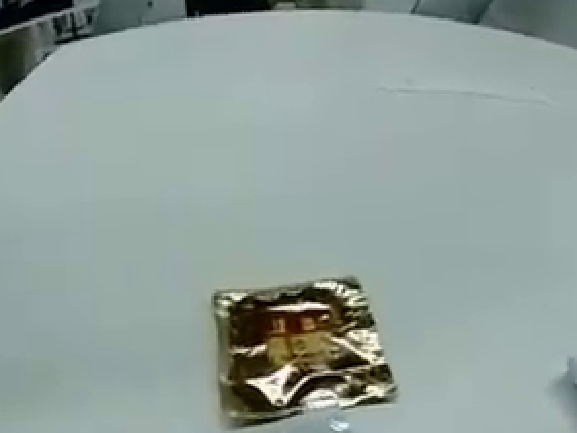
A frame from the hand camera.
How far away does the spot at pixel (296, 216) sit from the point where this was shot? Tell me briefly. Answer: Seen from the camera, the spot at pixel (296, 216) lies at a depth of 23.5 cm.
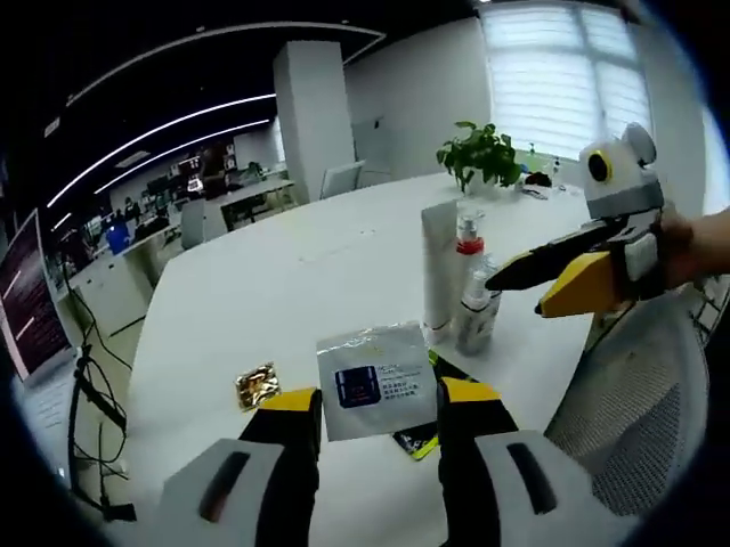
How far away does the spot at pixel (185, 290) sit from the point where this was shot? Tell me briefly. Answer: Seen from the camera, the spot at pixel (185, 290) lies at a depth of 54.8 cm.
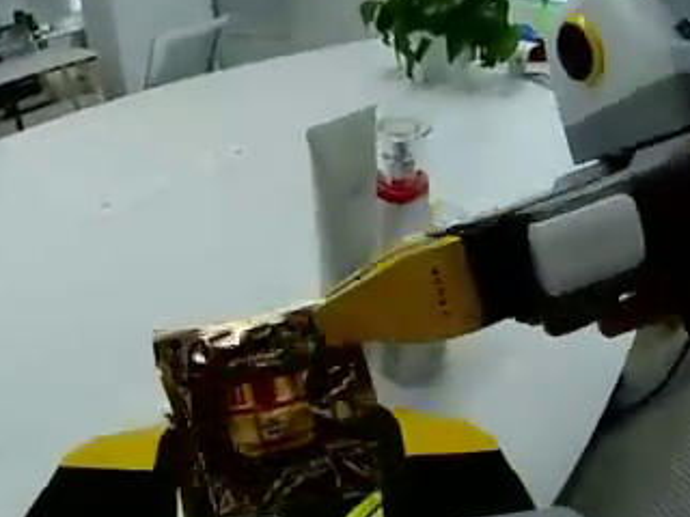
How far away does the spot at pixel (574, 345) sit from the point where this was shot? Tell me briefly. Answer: Seen from the camera, the spot at pixel (574, 345) lies at a depth of 35.5 cm.
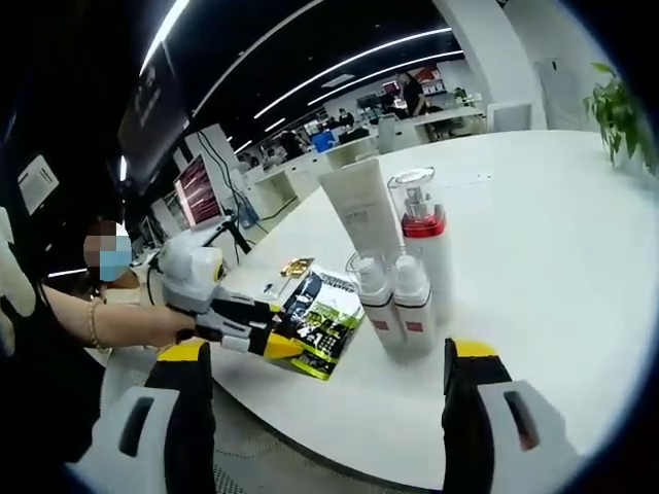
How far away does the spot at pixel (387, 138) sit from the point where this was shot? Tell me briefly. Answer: Seen from the camera, the spot at pixel (387, 138) lies at a depth of 195.9 cm.
